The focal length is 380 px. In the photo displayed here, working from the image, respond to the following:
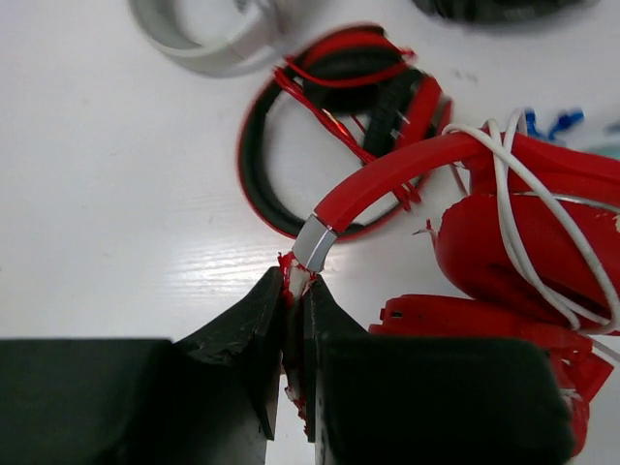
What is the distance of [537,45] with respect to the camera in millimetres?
347

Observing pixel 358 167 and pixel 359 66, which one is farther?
pixel 358 167

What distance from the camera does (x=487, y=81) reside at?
1.150 feet

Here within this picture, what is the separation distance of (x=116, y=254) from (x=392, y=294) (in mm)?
277

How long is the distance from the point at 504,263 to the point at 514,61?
0.301 metres

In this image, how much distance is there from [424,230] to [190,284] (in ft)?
0.752

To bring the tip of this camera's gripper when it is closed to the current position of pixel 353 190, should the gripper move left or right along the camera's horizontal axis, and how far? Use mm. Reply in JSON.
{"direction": "right", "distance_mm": 20}

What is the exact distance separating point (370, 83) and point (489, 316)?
0.211 metres

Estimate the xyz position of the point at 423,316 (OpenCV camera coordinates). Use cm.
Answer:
(4.2, 3.0, 14.1)

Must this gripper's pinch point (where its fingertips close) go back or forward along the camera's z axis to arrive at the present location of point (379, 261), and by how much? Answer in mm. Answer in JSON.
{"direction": "forward", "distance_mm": 201}

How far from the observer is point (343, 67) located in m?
0.284

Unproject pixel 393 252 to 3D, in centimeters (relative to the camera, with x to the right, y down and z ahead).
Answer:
(7.7, 1.5, 34.9)

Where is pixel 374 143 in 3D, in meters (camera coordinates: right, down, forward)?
(0.048, -0.069, 0.286)

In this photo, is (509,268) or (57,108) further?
(57,108)

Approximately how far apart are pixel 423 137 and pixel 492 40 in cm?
15.7

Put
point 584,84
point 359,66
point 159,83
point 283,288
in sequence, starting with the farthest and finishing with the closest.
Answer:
point 159,83
point 584,84
point 359,66
point 283,288

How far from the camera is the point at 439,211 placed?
1.140 feet

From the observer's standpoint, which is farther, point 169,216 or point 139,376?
point 169,216

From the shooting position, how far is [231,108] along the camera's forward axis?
0.382 meters

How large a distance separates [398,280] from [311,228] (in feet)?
0.778

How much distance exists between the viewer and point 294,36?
37.9 centimetres

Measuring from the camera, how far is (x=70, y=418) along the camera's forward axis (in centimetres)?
3.1

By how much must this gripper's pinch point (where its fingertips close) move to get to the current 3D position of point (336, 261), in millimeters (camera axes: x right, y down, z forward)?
(31, 7, 206)

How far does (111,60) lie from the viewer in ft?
1.330

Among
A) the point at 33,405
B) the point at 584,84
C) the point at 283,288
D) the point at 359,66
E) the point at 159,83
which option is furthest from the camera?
the point at 159,83

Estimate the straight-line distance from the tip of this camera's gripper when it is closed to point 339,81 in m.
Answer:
0.197

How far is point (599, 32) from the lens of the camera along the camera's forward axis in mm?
341
